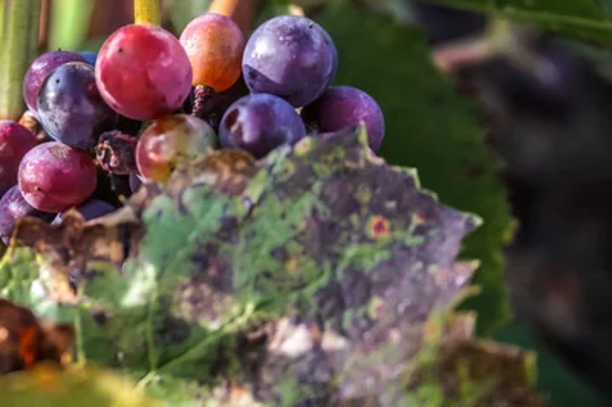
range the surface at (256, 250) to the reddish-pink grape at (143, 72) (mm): 30
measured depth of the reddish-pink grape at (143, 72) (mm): 207
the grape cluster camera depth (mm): 213
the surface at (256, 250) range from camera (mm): 211
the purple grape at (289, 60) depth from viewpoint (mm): 215
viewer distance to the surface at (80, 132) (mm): 217
